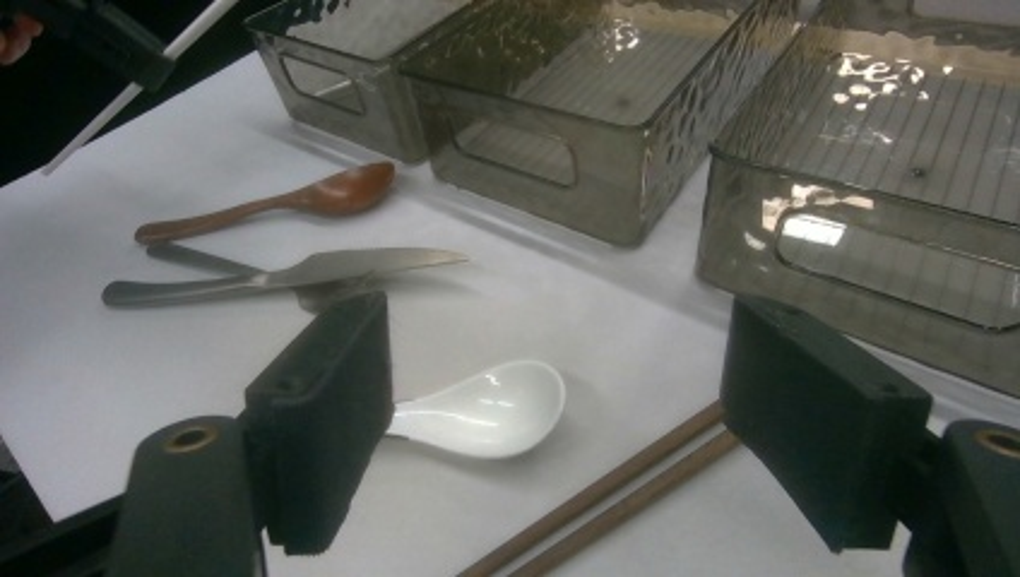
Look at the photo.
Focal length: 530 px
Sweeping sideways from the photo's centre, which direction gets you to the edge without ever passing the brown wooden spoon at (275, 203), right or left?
right
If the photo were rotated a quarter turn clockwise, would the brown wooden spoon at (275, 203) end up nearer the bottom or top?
top
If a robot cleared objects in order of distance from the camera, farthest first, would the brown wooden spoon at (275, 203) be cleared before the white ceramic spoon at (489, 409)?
yes
